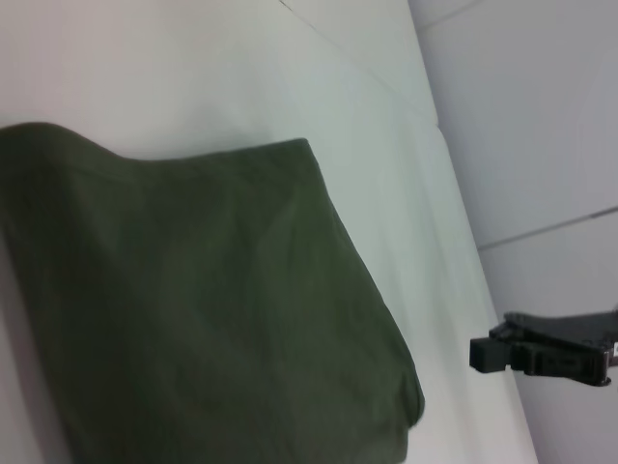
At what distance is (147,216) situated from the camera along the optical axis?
25.1cm

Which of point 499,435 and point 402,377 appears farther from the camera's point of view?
point 499,435

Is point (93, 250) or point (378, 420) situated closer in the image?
point (93, 250)

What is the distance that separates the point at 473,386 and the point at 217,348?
494 millimetres

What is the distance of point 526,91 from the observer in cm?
89.0

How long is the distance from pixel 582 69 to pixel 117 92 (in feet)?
2.47

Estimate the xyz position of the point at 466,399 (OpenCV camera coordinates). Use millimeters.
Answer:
(176, 177, 638)

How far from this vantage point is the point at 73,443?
0.22 m

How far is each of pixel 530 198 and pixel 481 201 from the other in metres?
0.07

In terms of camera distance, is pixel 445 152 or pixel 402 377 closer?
pixel 402 377

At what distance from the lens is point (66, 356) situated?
22.0 cm

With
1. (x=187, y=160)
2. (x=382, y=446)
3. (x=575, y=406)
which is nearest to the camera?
(x=187, y=160)

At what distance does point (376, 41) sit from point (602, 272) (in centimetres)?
44.5

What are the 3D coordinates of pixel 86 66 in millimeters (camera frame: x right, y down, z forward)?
(-108, -85, 296)

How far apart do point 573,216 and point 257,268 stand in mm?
688

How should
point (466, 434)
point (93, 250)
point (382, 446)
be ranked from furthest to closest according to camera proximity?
point (466, 434) > point (382, 446) > point (93, 250)

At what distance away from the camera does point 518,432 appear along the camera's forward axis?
768 millimetres

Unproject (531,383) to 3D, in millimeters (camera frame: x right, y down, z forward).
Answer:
(333, 215, 866)

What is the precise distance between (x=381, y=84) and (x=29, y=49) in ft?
1.70

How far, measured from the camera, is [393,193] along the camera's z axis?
25.19 inches

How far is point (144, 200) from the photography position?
254mm

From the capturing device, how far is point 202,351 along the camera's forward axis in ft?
0.80

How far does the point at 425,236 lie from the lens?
69.0 centimetres
